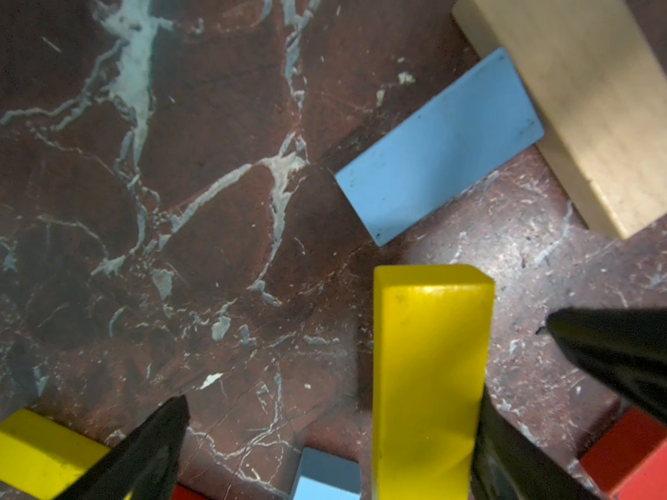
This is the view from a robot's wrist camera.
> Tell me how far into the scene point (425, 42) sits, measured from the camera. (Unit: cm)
roughly 10cm
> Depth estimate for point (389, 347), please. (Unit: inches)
roughly 3in
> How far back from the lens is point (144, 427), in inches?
roughly 3in
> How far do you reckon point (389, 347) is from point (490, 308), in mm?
roughly 28mm
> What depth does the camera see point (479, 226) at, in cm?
roughly 11cm
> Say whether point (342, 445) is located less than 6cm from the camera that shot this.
no
